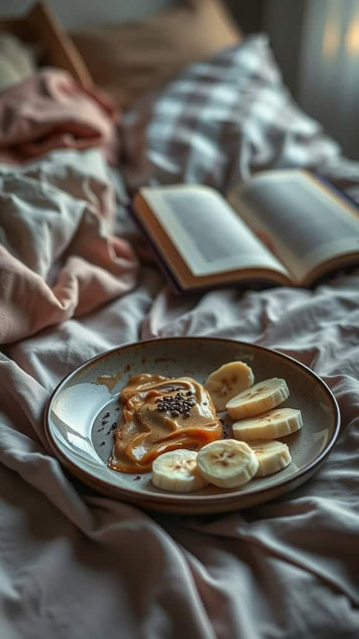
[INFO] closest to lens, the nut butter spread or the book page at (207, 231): nut butter spread
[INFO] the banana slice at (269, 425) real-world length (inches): 1.9
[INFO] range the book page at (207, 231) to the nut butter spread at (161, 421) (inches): 12.8
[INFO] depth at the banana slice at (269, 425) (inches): 28.8
